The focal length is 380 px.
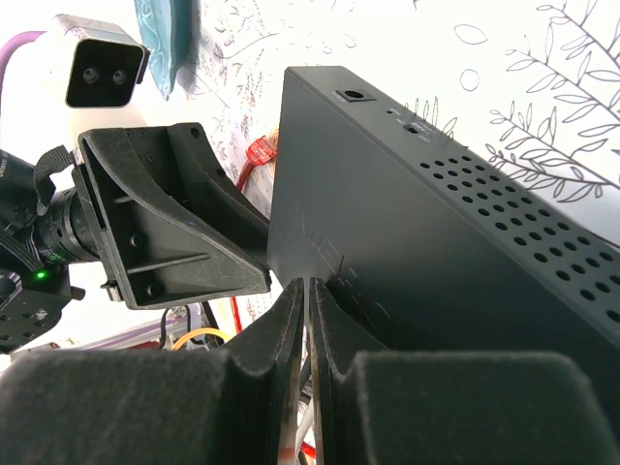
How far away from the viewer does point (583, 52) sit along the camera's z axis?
7.7cm

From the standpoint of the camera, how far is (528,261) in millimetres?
71

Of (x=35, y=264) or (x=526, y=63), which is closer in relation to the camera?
(x=526, y=63)

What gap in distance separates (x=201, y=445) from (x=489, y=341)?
0.070m

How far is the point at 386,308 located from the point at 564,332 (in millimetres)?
51

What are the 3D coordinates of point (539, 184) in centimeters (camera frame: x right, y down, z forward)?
(5.5, -1.3, 9.1)

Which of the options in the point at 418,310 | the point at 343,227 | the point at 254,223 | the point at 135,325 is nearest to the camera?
the point at 418,310

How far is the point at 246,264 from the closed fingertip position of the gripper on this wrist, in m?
0.052

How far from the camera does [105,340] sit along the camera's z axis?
30.55 inches

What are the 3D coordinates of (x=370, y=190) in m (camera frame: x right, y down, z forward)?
(0.017, -0.013, 0.108)

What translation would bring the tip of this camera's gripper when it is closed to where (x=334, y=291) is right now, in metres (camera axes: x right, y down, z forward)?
(0.010, 0.001, -0.010)

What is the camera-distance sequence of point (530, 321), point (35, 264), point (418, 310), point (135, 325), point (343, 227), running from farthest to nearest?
point (135, 325) → point (35, 264) → point (343, 227) → point (418, 310) → point (530, 321)

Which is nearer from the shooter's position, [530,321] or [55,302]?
[530,321]

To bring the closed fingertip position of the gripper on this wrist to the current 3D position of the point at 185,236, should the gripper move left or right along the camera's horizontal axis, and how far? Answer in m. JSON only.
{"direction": "left", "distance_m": 0.064}

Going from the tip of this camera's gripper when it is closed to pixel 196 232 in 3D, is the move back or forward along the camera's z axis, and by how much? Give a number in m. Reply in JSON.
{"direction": "forward", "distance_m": 0.045}

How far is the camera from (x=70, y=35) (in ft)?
0.625

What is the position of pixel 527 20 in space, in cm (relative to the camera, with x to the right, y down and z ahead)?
(4.9, -4.9, 8.5)

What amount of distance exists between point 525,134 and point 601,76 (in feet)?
0.061

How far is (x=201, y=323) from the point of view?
1.971 feet

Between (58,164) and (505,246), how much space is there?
25.7cm

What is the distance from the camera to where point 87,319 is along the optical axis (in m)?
0.757

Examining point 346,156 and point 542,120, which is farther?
point 346,156

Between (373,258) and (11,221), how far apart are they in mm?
245

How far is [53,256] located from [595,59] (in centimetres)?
31.0

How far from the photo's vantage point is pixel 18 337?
0.280 metres

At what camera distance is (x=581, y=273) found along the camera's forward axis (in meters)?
0.071

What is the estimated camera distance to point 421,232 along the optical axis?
9.3 cm
